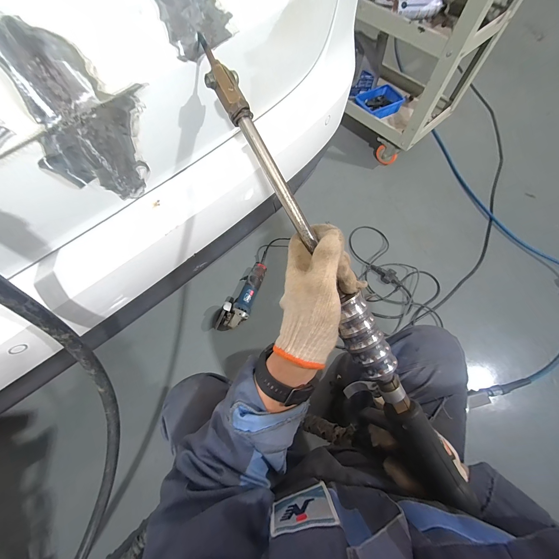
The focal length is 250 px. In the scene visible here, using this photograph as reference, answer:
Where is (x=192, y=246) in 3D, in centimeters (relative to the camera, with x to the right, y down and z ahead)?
(-15.7, -5.9, 45.7)

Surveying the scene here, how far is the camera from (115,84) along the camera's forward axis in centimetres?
24.2

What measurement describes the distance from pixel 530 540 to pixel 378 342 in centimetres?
16.5

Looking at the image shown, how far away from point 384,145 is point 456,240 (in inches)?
22.11

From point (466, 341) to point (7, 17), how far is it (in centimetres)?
125.4

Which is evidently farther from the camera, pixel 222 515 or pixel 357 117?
pixel 357 117

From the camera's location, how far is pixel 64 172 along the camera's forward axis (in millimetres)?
258

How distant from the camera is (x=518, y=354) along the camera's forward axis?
0.921 metres

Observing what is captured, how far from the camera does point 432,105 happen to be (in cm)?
104.2

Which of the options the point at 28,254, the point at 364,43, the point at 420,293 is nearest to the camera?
the point at 28,254

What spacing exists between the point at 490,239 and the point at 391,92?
0.863 m

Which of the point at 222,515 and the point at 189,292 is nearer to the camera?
the point at 222,515

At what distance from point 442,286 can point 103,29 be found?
1.162m

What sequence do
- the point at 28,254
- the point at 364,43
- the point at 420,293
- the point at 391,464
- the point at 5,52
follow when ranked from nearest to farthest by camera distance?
the point at 5,52, the point at 28,254, the point at 391,464, the point at 420,293, the point at 364,43

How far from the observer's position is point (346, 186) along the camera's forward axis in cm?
120.7

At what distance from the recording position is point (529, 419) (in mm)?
840

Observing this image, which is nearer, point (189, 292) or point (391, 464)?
point (391, 464)

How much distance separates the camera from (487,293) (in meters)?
1.020

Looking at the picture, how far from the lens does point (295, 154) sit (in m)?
0.536

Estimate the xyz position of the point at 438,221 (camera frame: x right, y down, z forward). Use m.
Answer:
(0.702, -0.256, 1.124)

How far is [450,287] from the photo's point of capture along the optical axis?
40.29 inches

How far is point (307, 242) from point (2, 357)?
419mm

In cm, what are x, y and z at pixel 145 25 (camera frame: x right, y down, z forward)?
(-12.4, -23.4, 23.5)
